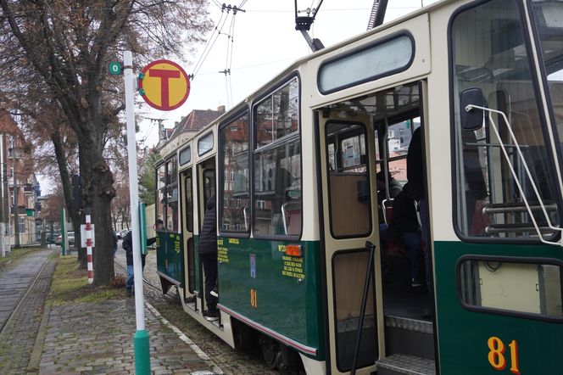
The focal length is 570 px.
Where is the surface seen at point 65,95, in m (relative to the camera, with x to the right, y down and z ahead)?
(-4.96, -2.12, 13.04)

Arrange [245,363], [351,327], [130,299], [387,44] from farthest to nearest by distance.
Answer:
[130,299] > [245,363] > [351,327] > [387,44]

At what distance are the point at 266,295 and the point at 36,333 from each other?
5849mm

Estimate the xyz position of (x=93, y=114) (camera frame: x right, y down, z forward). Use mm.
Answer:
(-4499, -1737, 13578)

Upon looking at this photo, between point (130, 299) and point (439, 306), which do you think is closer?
point (439, 306)

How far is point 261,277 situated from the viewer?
5.48m

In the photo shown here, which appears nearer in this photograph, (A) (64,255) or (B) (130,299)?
(B) (130,299)

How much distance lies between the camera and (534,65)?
292 centimetres

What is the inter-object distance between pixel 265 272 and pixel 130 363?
2516mm

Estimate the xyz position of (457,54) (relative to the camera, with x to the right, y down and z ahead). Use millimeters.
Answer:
(1037, -782, 3342)

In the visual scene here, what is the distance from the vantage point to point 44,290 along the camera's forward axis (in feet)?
51.3

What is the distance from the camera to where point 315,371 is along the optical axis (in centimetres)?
442

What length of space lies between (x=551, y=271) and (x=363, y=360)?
2027 mm

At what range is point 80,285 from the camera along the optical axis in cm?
1468

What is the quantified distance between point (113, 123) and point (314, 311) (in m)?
16.2

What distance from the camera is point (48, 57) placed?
12383 millimetres

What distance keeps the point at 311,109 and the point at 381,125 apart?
2.08 meters

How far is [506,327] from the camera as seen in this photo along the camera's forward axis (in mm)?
3035

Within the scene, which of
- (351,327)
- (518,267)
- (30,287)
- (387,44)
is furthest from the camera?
(30,287)

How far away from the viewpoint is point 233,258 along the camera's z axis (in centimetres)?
633

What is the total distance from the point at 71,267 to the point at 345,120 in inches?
758

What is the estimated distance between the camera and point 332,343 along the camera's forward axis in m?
4.38
